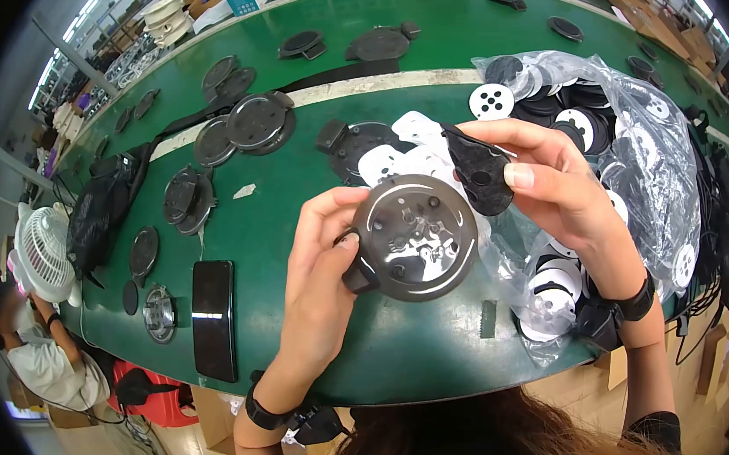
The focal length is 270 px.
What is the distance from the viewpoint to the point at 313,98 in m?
0.362

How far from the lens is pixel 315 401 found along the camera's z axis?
227mm

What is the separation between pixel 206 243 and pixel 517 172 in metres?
0.367

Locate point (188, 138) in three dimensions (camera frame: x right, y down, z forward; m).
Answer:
(-0.326, -0.164, 0.395)

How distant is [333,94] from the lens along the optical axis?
1.170 ft

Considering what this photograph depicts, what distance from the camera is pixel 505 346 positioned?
0.774 ft

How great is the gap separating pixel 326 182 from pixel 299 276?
178mm

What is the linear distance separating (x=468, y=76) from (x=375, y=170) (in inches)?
8.90

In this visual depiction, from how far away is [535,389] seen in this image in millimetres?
663

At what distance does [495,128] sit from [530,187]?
0.159 ft

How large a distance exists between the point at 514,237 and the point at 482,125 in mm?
135

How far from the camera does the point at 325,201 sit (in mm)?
176

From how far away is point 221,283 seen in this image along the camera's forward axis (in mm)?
295

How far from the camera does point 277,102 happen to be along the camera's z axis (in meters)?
0.343

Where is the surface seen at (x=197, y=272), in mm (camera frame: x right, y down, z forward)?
(-226, 59, 305)

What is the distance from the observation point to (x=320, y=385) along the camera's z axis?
0.854ft

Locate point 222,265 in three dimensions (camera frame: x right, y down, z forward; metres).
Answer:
(-0.180, 0.046, 0.300)
